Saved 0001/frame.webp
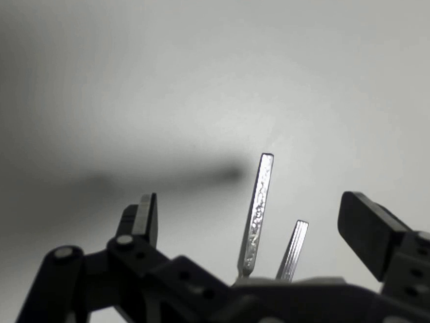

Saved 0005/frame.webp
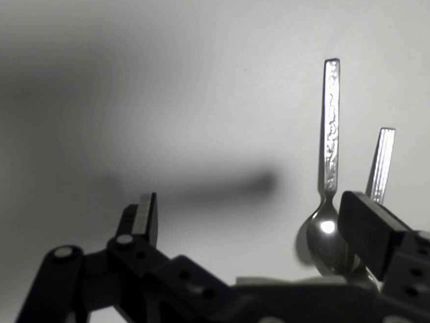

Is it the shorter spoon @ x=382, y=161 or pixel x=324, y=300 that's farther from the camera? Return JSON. {"answer": "shorter spoon @ x=382, y=161"}
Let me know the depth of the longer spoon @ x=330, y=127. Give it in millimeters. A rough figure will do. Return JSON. {"answer_mm": 204}
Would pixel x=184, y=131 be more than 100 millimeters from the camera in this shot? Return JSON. {"answer": true}
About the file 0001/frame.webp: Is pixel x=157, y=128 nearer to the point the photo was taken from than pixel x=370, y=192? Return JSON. {"answer": true}
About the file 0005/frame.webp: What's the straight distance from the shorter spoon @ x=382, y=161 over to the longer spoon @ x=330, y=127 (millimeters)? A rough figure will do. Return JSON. {"answer_mm": 41}
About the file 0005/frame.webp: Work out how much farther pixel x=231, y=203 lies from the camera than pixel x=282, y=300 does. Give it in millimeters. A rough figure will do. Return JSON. {"answer_mm": 120}
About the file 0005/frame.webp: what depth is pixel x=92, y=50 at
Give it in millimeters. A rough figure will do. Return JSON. {"answer_mm": 176}
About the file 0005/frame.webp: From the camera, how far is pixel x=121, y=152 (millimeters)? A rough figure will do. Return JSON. {"answer_mm": 190}
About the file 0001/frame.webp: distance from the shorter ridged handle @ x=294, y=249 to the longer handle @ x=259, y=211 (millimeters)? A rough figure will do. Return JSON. {"answer_mm": 39}
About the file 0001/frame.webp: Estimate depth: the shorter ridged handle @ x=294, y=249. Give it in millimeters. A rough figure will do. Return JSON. {"answer_mm": 235}
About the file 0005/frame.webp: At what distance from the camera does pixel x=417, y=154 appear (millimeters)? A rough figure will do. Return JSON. {"answer_mm": 217}
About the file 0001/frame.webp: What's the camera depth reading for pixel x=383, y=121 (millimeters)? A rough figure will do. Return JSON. {"answer_mm": 242}
